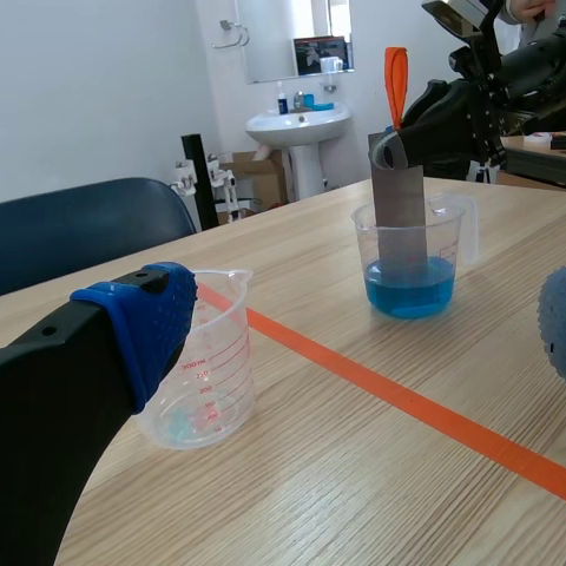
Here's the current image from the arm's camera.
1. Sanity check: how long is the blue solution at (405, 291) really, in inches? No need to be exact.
3 in.
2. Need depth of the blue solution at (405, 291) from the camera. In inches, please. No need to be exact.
15 in.
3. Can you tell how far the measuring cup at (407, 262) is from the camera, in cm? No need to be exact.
38 cm.
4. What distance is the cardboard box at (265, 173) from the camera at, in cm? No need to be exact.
275 cm.
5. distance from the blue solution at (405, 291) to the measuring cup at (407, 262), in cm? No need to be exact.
3 cm.
